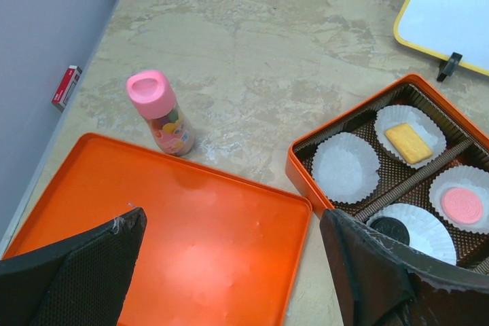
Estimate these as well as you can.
Tell me, which is farther from the gripper's fingertips: the pink-capped bottle @ column 149, row 91 or the pink cookie @ column 461, row 204?
the pink cookie
So, are my fingers currently left of the orange lid @ column 217, row 261? (yes/no)
no
Which direction in the image, down or up, should the pink-capped bottle @ column 149, row 91 be moved toward the orange lid @ column 217, row 261?
down
